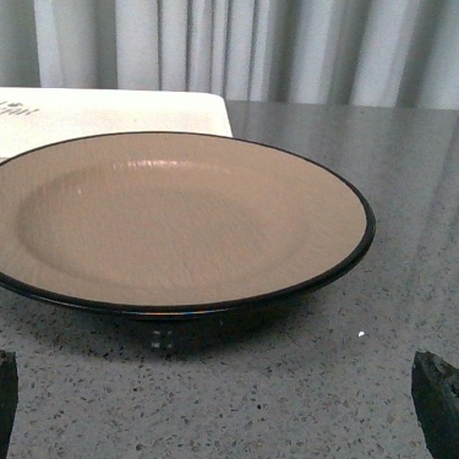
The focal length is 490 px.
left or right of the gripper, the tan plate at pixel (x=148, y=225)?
left
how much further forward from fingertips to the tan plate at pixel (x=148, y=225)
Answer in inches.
7.7
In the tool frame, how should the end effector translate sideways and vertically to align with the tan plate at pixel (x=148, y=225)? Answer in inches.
0.7 left / 2.5 down
